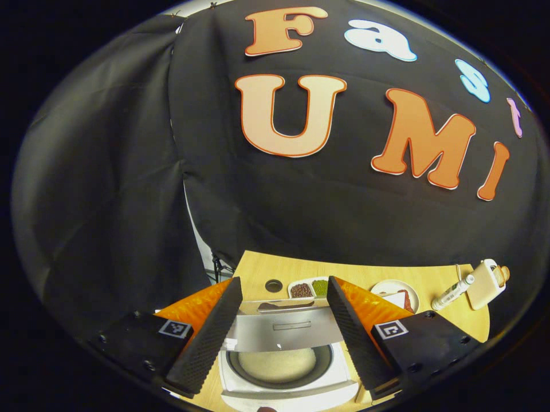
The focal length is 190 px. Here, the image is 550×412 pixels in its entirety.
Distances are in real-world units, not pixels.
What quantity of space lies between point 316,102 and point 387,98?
20.3 cm

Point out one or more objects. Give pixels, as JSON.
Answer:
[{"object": "rice cooker", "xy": [287, 371]}]

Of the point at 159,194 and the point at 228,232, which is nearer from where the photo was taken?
the point at 159,194

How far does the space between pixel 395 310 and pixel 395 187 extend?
0.51 meters

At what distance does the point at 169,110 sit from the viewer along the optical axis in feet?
1.81

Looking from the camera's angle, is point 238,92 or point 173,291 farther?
point 173,291

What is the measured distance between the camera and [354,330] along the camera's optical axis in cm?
7.1

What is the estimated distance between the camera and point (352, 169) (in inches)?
19.61

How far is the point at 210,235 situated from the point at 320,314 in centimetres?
88.8

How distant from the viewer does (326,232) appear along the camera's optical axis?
658 mm

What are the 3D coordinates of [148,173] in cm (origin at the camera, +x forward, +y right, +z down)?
(54.2, -46.3, -13.3)

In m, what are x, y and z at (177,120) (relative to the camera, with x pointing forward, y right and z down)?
(0.581, -0.391, -0.384)

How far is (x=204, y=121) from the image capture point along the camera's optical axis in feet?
1.93

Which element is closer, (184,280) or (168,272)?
(168,272)

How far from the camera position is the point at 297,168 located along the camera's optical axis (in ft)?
1.85

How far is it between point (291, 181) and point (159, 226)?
21.94 inches

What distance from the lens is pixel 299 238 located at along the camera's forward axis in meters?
0.73

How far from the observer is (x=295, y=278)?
0.54 metres
